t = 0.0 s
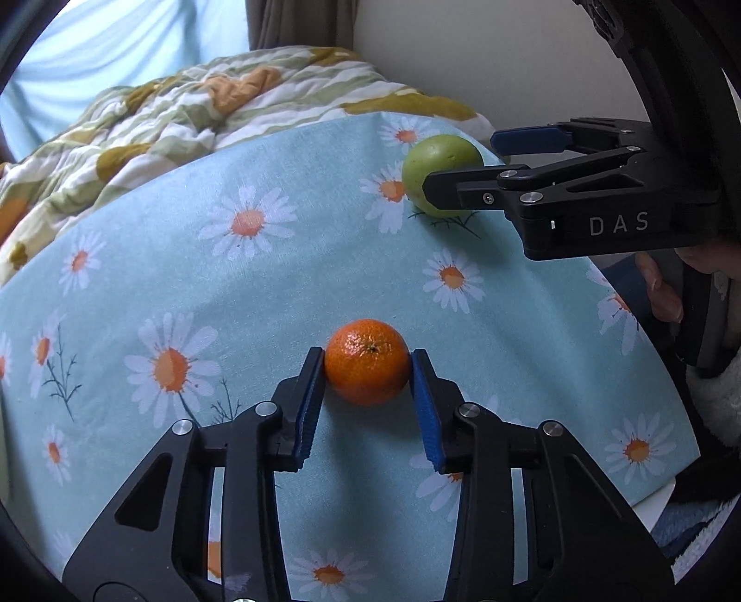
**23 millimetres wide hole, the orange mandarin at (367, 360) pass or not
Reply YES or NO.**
NO.

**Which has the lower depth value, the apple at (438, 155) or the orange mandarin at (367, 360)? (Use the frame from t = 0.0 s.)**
The orange mandarin is closest.

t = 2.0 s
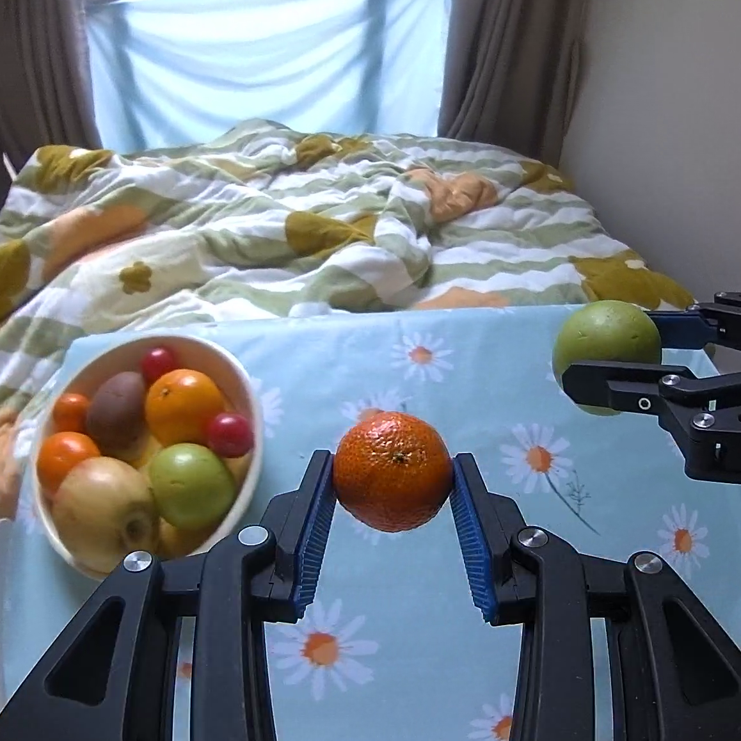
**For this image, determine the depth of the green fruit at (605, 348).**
I'd say 148 millimetres.

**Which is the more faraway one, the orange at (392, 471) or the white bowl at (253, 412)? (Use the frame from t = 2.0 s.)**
The white bowl is the farther one.

